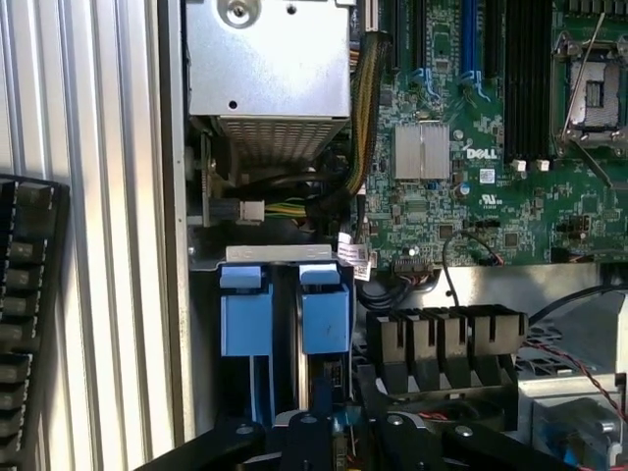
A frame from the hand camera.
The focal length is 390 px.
What's the range from the camera to the white connector at (251, 210)? Answer: The range from the camera to the white connector at (251, 210) is 20.9 centimeters.
For this photo, is the disk at (326, 324) or pixel (517, 306) closer to the camera? Answer: In this photo, of the disk at (326, 324) and pixel (517, 306), the one closer to the camera is the disk at (326, 324).
distance from camera to pixel (30, 183)? Answer: Pixel (30, 183) sits 26.3 centimeters from the camera.
Which one is more distant from the lens: pixel (364, 289) or pixel (236, 49)? Answer: Looking at pixel (364, 289) and pixel (236, 49), the one further back is pixel (364, 289).
What's the camera's distance to pixel (546, 43)? Answer: The estimated depth of pixel (546, 43) from the camera is 30.8 centimeters.
How far does pixel (544, 171) lie from the point of view of this shot? Answer: Along the camera's viewing axis, pixel (544, 171) is 30.1 centimeters out.
For this image, determine the depth of pixel (394, 230). Answer: The picture puts pixel (394, 230) at a depth of 30.5 centimeters.
